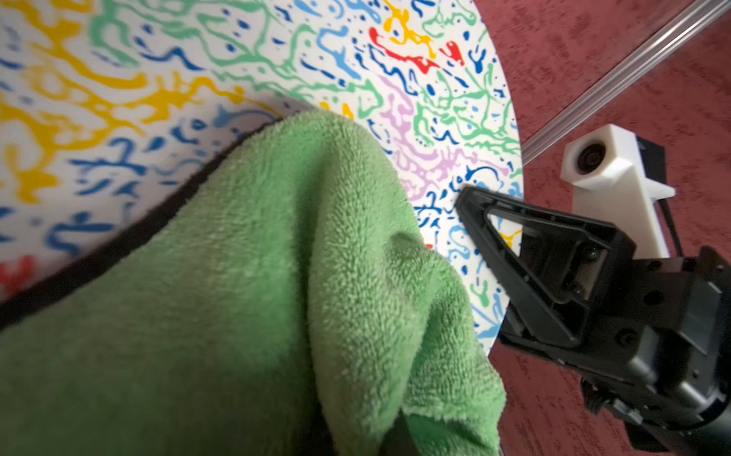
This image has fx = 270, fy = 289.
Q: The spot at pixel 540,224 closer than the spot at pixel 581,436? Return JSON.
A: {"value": true}
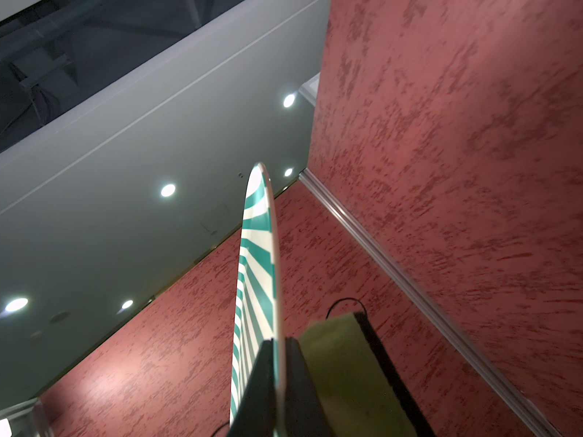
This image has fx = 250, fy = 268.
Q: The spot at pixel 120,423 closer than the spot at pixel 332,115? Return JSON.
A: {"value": false}
